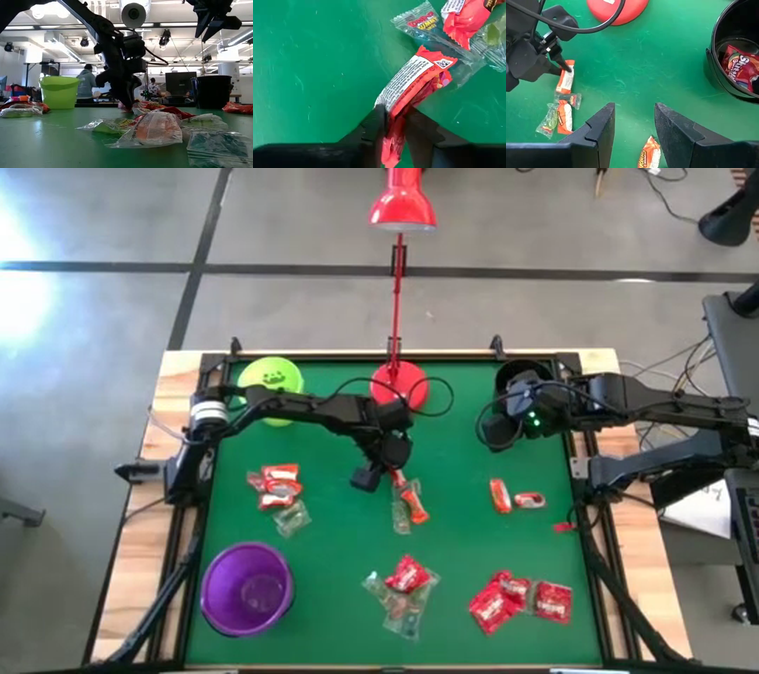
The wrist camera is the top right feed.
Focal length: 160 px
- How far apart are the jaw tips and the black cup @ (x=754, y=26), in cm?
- ~28.6 cm
